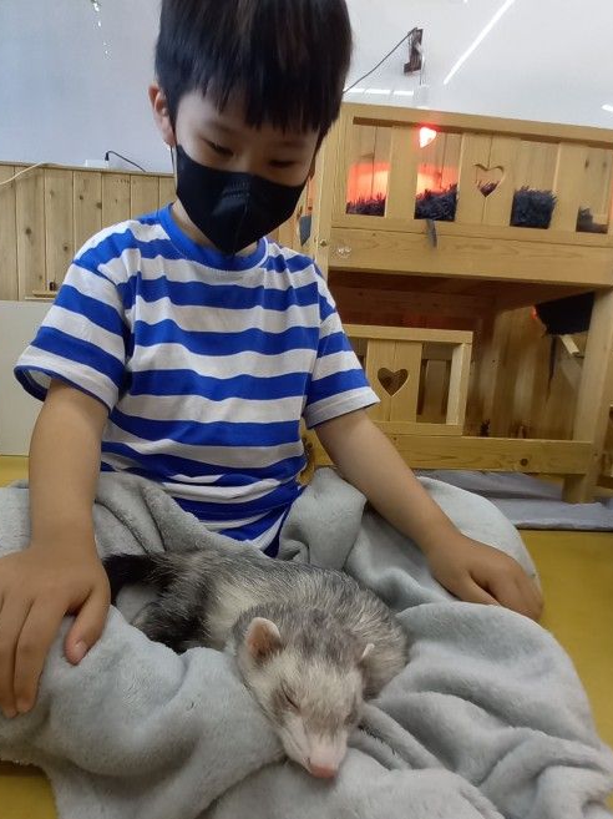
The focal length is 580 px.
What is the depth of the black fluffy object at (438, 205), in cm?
136.4
